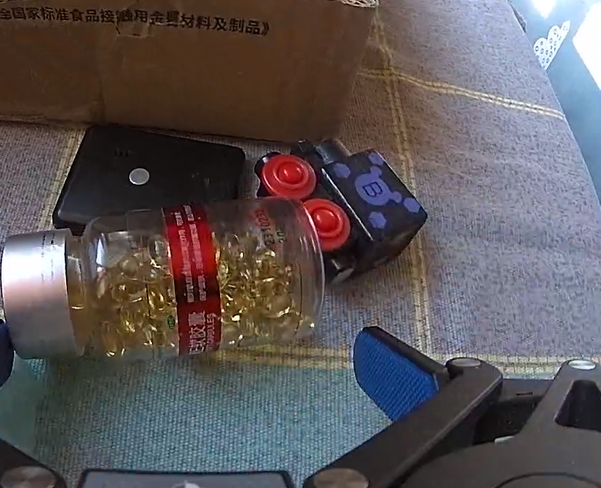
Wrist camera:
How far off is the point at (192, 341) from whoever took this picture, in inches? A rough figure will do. 6 inches
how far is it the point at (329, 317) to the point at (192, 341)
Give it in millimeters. 61 millimeters
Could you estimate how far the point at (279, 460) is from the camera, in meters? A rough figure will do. 0.16 meters
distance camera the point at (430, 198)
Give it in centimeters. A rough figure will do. 23 centimeters
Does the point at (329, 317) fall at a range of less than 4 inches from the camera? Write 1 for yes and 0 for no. 0
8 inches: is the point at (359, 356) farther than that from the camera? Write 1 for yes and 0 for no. 0
